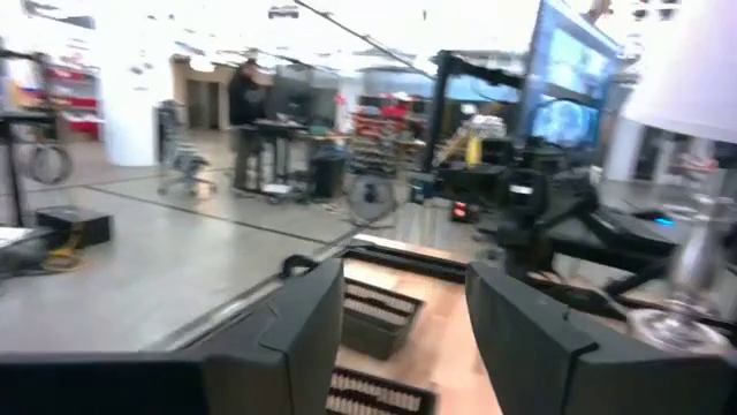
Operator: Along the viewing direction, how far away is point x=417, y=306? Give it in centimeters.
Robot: approximately 51.5 cm
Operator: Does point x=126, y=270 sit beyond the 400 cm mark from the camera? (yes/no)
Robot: no
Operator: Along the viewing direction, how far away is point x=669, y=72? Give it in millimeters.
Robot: approximately 484 mm
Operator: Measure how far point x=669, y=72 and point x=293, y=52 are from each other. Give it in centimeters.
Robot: approximately 474.2 cm
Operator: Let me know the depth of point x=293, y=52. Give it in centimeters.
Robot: approximately 465.0 cm
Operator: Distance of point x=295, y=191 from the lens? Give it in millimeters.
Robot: approximately 3849 mm
